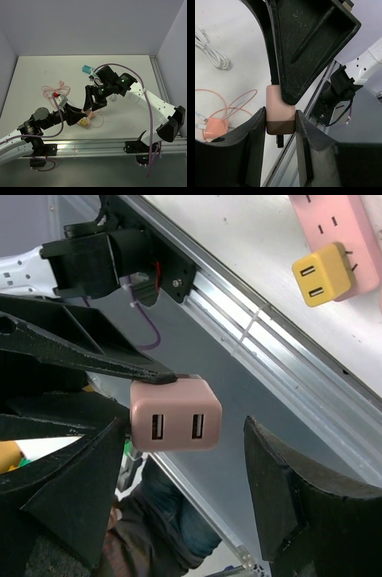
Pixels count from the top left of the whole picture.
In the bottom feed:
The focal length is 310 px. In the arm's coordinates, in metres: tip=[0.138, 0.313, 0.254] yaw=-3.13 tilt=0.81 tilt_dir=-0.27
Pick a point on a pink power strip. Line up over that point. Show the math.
Pink power strip: at (335, 235)
Where the gripper would land: (183, 423)
Offset right in the image ≈ -0.040 m, after correcting for the viewing angle (in raw pixels, the point is right of the landing spot)
Offset up in the image ≈ 0.042 m
Image right, in the arm's axes = (cos(yaw), sin(yaw)) = (cos(-3.13), sin(-3.13)) = (-1.000, -0.012)
Image up, in the arm's axes = (-sin(yaw), cos(yaw)) = (0.012, -1.000)
Move = offset right × image right + offset up × image up = -0.040 × (-1.000, -0.012) + 0.042 × (0.012, -1.000) = (0.041, -0.042) m
Target = tip + move = (0.138, 0.313) + (0.041, -0.042) = (0.179, 0.271) m
Length of the move = √(0.041² + (-0.042)²) = 0.059 m
Lined up before moving (within 0.02 m)? 0.059 ≥ 0.02, so no
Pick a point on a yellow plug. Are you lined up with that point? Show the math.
Yellow plug: at (321, 272)
Where the gripper would land: (183, 423)
Offset right in the image ≈ -0.026 m, after correcting for the viewing angle (in raw pixels, the point is right of the landing spot)
Offset up in the image ≈ 0.025 m
Image right, in the arm's axes = (cos(yaw), sin(yaw)) = (cos(-3.13), sin(-3.13)) = (-1.000, -0.012)
Image up, in the arm's axes = (-sin(yaw), cos(yaw)) = (0.012, -1.000)
Move = offset right × image right + offset up × image up = -0.026 × (-1.000, -0.012) + 0.025 × (0.012, -1.000) = (0.026, -0.025) m
Target = tip + move = (0.138, 0.313) + (0.026, -0.025) = (0.164, 0.288) m
Length of the move = √(0.026² + (-0.025)²) = 0.036 m
Lined up (within 0.02 m)? 0.036 ≥ 0.02, so no
